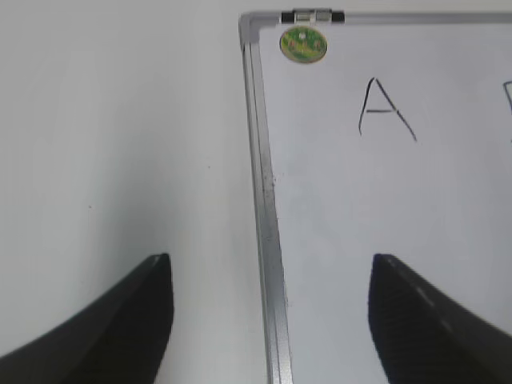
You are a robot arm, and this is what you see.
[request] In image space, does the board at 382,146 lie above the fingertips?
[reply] Yes.
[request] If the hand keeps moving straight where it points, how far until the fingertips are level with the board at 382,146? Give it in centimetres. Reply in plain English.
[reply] The remaining forward travel before the fingers are even with the board at 382,146 is 28.1 cm.
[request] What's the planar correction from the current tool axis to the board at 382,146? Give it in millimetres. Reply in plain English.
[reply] To line the gripper up with the board at 382,146 in its own frame, it should move 123 mm to the right and 39 mm down.
